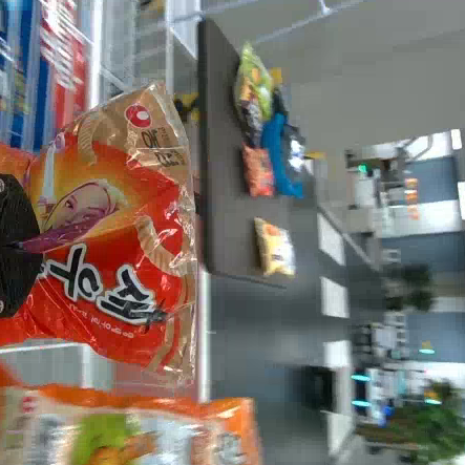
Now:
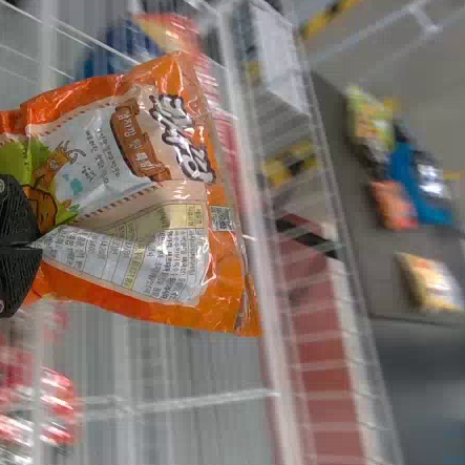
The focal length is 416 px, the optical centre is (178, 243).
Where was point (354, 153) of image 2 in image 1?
[235, 115]
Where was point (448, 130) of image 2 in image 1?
[322, 112]
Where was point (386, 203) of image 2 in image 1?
[255, 169]
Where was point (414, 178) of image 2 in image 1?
[281, 151]
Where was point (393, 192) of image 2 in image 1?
[261, 160]
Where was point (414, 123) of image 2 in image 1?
[295, 98]
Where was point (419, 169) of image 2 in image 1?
[291, 144]
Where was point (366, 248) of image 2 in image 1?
[227, 209]
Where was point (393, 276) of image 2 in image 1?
[246, 239]
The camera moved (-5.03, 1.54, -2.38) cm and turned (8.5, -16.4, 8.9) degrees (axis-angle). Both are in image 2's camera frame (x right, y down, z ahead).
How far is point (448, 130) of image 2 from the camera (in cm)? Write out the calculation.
Same point in image 1: (322, 112)
Lens distortion: small
Corrected for the turn = (322, 112) rotated by (-8.5, 16.4, -8.9) degrees = (443, 131)
Parallax in x = 443 - 448 = -5 px, too small to triangulate
Depth ≈ 166.1 cm
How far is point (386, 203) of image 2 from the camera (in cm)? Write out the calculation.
Same point in image 1: (255, 169)
Lens distortion: small
Corrected for the turn = (255, 169) rotated by (-8.5, 16.4, -8.9) degrees = (377, 206)
Parallax in x = 377 - 386 = -9 px, too small to triangulate
Depth ≈ 125.0 cm
